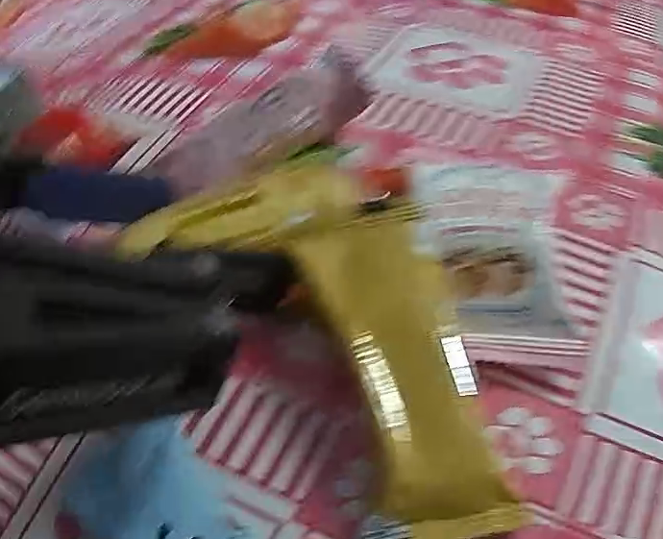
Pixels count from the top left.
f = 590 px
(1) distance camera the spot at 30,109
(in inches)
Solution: 9.5 inches
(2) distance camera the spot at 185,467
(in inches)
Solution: 5.4 inches
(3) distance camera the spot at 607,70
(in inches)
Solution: 9.9 inches
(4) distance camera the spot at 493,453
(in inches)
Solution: 4.8 inches
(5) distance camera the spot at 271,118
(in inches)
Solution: 8.3 inches
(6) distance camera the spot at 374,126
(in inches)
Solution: 8.9 inches
